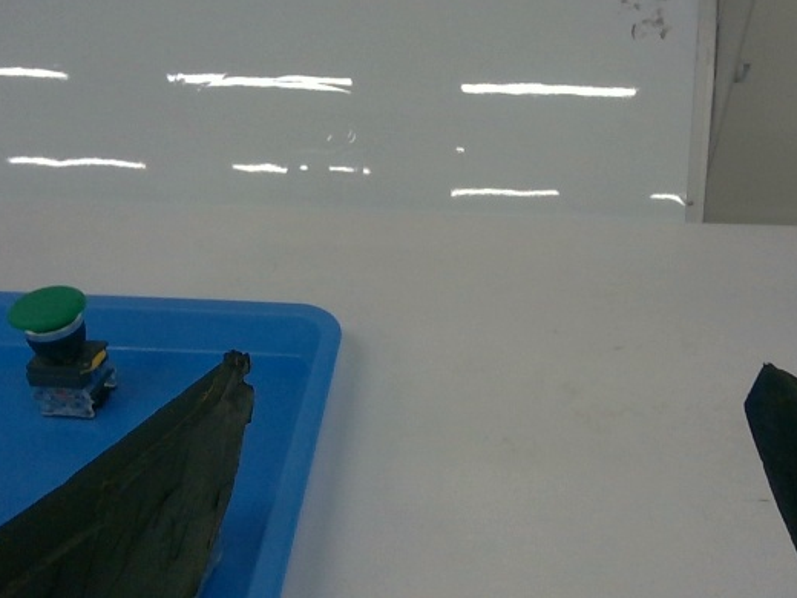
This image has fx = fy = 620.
Input: Is the gripper to the left of the tray in the image?
Output: No
Input: Sideways adjustment for the green button in cm?
Output: 23.5 cm left
Input: What forward advance puts the fingertips level with the tray in cm?
Output: Approx. 16.7 cm
